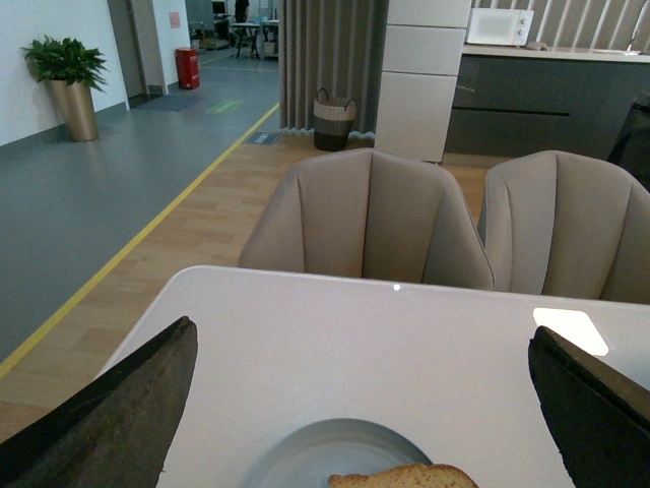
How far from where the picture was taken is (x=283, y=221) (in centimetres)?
78.2

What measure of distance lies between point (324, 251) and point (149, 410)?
732 mm

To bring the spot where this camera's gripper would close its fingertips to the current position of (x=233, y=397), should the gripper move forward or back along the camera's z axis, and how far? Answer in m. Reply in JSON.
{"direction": "forward", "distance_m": 0.404}

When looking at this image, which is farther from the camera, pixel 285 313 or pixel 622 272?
pixel 622 272

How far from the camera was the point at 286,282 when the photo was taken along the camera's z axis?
0.759 meters

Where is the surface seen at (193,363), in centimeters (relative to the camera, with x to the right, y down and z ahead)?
(-3.1, 2.7, 9.7)

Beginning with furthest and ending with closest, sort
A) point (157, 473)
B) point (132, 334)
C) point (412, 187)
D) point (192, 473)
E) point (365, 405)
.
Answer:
point (412, 187) → point (132, 334) → point (365, 405) → point (192, 473) → point (157, 473)

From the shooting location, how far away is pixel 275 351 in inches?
22.81

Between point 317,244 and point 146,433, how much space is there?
72.9cm

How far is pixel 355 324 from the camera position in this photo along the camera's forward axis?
647mm

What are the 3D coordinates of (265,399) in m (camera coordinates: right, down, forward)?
(-0.073, 0.185, 0.503)

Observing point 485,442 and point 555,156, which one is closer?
point 485,442

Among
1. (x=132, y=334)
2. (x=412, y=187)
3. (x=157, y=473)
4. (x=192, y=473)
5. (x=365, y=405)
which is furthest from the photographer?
(x=412, y=187)

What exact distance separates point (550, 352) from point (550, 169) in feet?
2.724

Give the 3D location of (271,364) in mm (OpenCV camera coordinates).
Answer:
(-73, 157, 557)

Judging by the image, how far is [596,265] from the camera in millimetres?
804

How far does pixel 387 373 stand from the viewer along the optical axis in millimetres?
544

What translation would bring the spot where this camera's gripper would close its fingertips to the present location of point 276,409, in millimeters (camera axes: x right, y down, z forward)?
(-67, 171, 386)

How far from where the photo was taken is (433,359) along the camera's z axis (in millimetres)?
571

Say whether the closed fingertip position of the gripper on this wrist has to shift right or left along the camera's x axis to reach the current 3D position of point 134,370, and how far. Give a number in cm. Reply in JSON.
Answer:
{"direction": "left", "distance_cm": 4.5}

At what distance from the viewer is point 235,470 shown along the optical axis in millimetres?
418

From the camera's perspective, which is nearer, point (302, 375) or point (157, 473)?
point (157, 473)

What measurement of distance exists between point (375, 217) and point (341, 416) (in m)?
0.411

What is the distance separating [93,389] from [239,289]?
66.4cm

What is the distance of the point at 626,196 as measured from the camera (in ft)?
2.599

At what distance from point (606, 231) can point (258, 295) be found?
688 mm

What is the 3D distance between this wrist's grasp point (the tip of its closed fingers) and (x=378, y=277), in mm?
737
